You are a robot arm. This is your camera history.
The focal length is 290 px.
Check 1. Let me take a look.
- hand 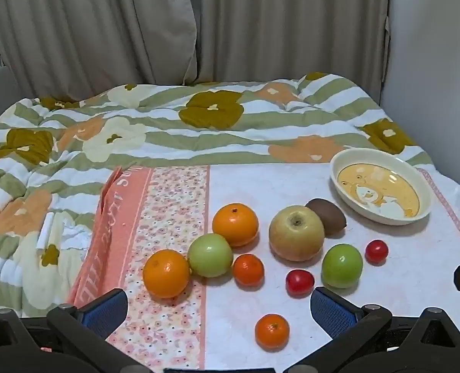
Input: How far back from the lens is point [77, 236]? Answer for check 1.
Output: 65.0 cm
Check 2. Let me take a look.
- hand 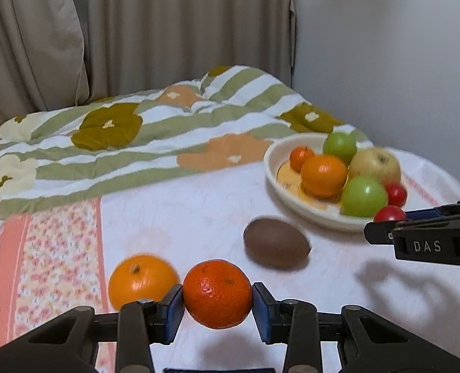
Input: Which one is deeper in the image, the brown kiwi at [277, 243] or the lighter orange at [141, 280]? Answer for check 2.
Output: the brown kiwi
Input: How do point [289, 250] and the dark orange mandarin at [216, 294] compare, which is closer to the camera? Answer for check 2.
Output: the dark orange mandarin at [216, 294]
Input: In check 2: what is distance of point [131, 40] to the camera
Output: 111.3 cm
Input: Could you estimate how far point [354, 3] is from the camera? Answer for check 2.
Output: 90.1 cm
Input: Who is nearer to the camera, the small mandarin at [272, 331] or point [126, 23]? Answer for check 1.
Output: the small mandarin at [272, 331]
